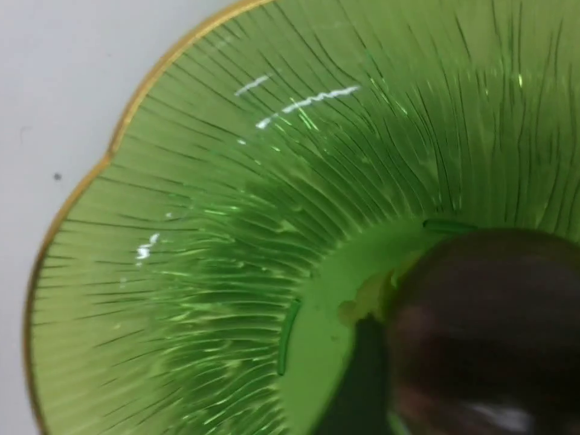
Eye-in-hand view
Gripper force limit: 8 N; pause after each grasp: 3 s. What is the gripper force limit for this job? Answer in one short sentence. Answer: The gripper force limit is 8 N.
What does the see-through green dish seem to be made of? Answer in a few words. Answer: Glass or clear plastic
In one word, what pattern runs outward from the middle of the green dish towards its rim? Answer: Lines
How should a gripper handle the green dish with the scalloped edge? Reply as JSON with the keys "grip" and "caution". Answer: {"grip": "hold gently and keep it level", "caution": "it may be breakable and there is a dark round item in it"}
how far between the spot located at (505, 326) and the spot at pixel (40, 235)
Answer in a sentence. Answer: The estimated distance from the spot at pixel (40, 235) to the spot located at (505, 326) is 7.6 inches.
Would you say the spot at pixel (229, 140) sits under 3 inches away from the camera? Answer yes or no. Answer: No.
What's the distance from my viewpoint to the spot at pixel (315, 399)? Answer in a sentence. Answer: Relative to the camera, the spot at pixel (315, 399) sits at a depth of 7.6 inches.
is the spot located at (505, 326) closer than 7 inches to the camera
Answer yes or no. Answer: Yes.
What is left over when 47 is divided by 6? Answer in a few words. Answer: A remainder of 5
